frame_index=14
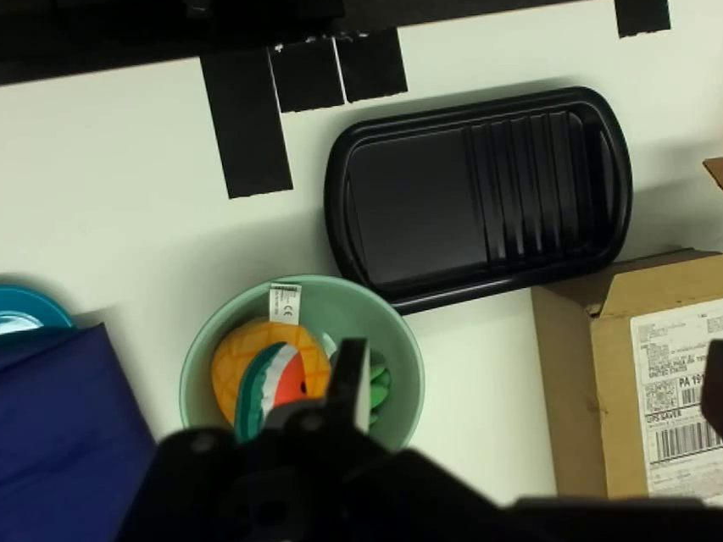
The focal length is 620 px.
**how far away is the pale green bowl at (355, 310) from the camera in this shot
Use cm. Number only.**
46.6

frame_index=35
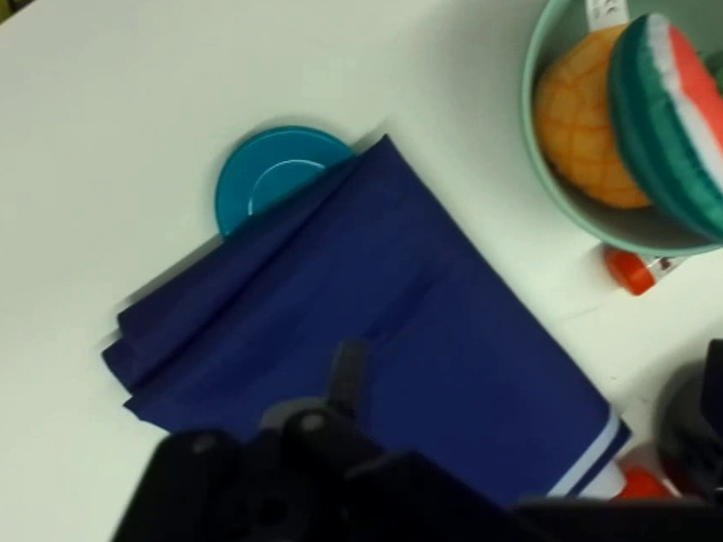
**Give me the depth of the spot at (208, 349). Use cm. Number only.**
37.9

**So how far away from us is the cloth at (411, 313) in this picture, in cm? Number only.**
39.2

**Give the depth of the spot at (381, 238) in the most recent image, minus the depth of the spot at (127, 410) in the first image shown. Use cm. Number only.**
-10.8

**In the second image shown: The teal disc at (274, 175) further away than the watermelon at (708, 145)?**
Yes

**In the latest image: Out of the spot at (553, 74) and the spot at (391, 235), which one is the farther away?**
spot at (391, 235)

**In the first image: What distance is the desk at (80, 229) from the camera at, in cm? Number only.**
48.2

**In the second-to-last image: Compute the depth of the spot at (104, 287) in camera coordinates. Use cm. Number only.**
49.2

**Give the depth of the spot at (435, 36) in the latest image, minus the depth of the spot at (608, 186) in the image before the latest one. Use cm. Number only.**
-12.4

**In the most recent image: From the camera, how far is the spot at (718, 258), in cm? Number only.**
40.7

